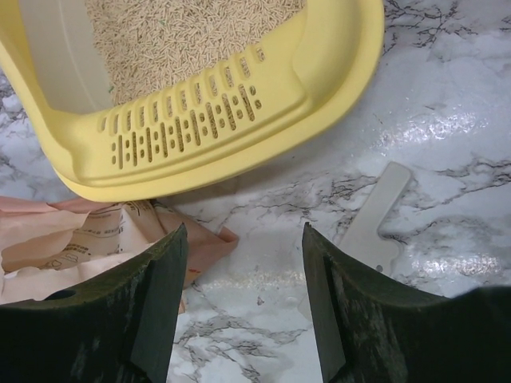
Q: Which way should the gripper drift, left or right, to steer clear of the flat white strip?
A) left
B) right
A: A)
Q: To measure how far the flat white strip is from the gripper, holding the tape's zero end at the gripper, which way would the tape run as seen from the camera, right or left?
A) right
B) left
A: A)
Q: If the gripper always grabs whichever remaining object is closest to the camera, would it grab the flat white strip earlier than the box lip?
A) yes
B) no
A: B)
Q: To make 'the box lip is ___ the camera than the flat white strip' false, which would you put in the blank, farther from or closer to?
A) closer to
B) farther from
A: B)
